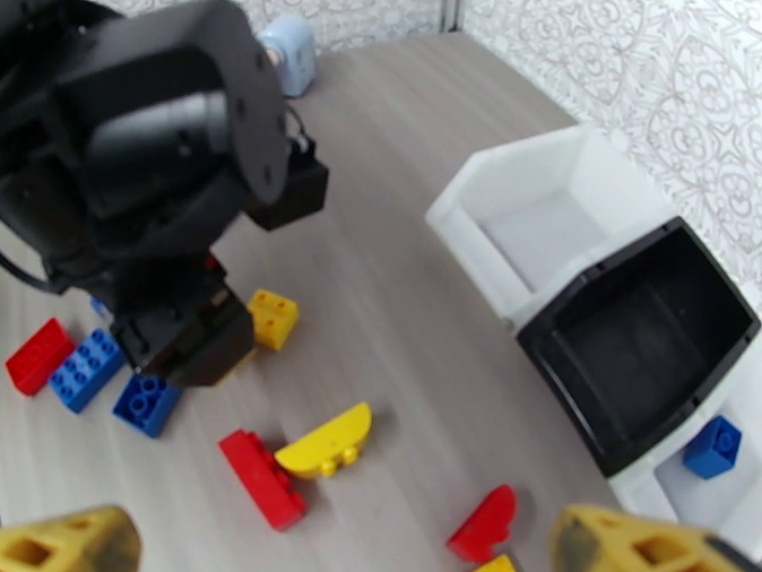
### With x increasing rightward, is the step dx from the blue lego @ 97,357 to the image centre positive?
yes

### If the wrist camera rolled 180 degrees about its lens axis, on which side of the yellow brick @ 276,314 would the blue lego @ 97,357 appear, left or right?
right

